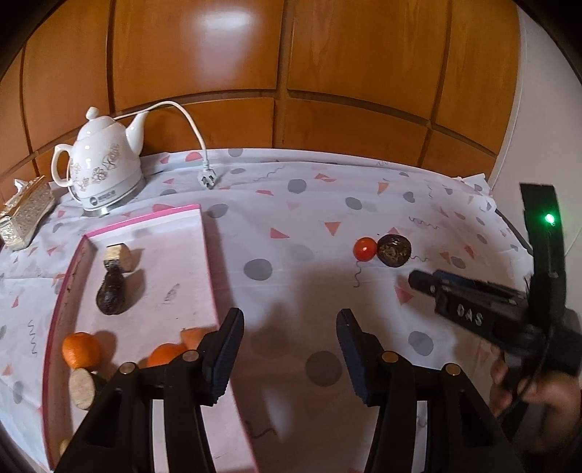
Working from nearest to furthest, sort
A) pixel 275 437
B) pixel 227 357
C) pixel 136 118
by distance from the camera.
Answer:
pixel 227 357
pixel 275 437
pixel 136 118

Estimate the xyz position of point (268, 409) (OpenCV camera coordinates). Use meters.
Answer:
(-0.015, 0.114, 0.134)

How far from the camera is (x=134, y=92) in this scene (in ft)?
0.953

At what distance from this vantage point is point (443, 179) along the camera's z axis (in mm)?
506

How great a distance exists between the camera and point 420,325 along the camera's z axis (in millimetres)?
198

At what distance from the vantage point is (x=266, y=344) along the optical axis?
174mm

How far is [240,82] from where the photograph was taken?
333mm

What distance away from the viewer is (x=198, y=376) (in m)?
0.068

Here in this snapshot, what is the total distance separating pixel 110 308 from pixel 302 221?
258 mm

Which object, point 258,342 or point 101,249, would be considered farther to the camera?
point 101,249

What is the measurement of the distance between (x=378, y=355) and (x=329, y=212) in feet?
0.914

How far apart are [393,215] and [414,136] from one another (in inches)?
11.00

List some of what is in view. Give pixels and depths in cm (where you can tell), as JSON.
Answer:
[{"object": "tray", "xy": [182, 262], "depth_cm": 22.9}, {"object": "white kettle", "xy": [99, 171]}]

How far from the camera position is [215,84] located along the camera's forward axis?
32.7 cm

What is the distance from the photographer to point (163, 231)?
0.260m

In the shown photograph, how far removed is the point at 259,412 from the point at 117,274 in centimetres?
17.7

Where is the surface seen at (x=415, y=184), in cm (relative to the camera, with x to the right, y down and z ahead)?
(26.1, -14.3, 39.5)

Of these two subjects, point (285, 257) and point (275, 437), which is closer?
point (275, 437)
